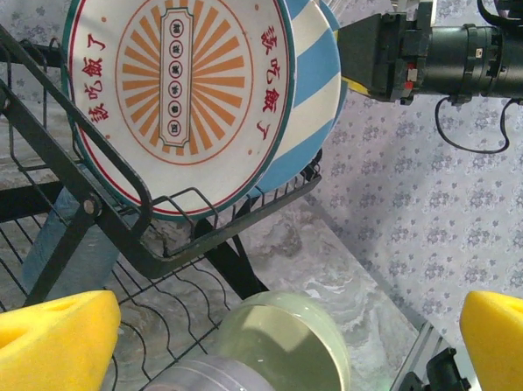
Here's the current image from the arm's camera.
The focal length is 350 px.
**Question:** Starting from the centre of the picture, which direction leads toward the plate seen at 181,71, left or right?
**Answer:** left

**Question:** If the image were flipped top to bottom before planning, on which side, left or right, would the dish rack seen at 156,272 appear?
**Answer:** left

